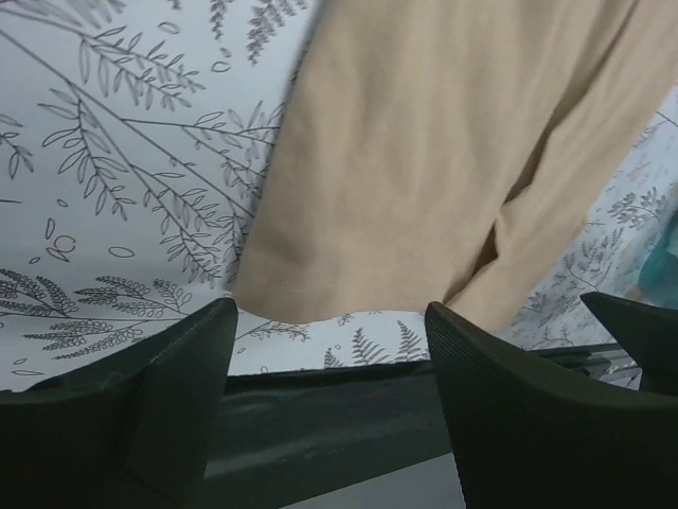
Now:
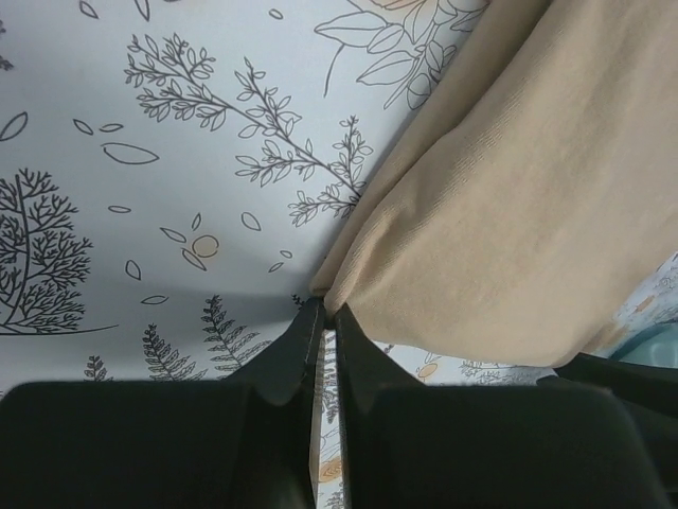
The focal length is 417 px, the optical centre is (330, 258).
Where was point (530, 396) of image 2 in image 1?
on the gripper
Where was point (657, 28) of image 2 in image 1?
out of view
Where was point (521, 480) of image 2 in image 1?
on the gripper
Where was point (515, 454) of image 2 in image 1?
on the gripper
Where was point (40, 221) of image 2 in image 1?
out of view
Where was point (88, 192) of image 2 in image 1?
out of view
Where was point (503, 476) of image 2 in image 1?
on the gripper
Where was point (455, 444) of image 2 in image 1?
on the gripper
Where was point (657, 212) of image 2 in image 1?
out of view
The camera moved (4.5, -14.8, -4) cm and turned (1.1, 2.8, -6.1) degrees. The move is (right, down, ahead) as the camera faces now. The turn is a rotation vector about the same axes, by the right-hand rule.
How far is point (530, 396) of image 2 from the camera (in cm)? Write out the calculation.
In image 1: it moves with the camera, so can't triangulate
Depth by eye ≈ 3.3 cm
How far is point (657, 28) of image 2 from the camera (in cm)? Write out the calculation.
In image 1: out of view, so can't triangulate
Depth by eye ≈ 14.5 cm
